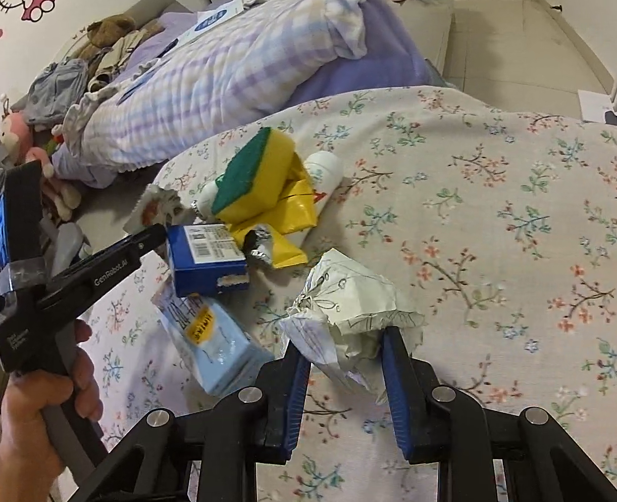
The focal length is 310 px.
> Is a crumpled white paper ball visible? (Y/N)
Y
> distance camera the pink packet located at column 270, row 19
This photo doesn't show any pink packet.
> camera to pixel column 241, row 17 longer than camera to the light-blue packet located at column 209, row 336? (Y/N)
Y
